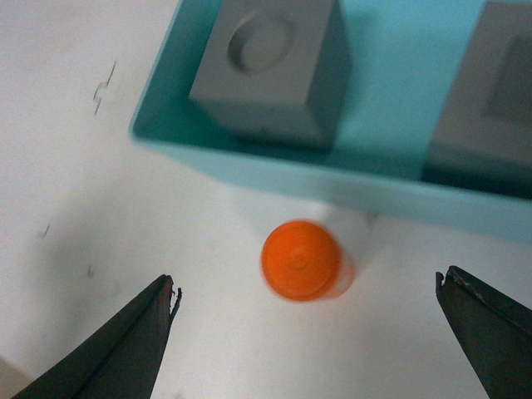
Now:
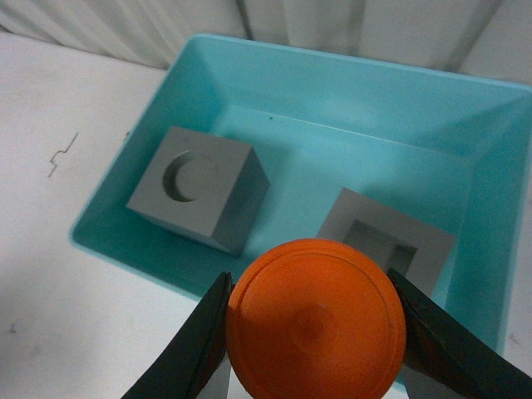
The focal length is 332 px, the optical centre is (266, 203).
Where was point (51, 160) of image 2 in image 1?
[94, 96]
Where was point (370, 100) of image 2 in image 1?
out of view
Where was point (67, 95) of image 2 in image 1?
[97, 25]
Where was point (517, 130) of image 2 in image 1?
out of view
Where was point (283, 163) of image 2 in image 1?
[365, 33]
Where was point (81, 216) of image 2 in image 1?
[138, 109]
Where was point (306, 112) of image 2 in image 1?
out of view
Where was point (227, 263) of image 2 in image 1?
[317, 161]
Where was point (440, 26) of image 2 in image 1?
out of view
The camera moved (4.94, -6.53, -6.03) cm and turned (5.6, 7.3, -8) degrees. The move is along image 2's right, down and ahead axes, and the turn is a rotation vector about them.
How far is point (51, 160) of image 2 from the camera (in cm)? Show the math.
Match in image 1: (94, 96)
Lens distortion: small
Corrected for the turn = (94, 96) rotated by (-5.6, -7.3, 8) degrees = (59, 98)
Disparity in y = 98 - 160 = -62 px
Pixels from centre = 98 - 203 = -105 px
Depth = (focal length · move down - pixels from centre · move ahead) / disparity = (332 · (-6.53) - (-105) · (-6.03)) / (-62) = (-2167.96 - 633.15) / (-62) = -2801.11 / (-62) = 45.2 cm
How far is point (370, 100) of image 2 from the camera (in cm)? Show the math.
Match in image 1: out of view, so can't triangulate
Depth ≈ 32.0 cm
